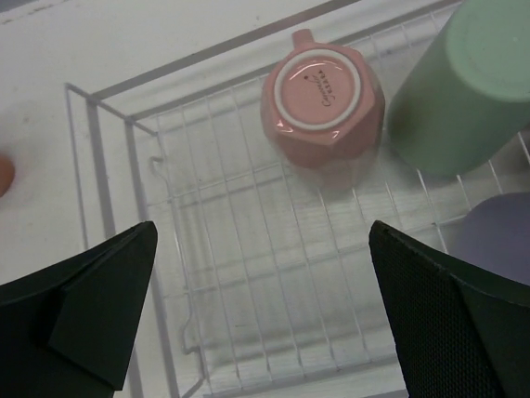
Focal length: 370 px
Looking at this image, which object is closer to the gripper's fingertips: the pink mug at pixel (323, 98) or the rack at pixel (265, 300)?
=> the pink mug
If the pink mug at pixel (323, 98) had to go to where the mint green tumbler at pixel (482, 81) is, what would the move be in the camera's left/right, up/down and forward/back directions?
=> 2.7 inches to the right / 0.0 inches up / 1.3 inches back
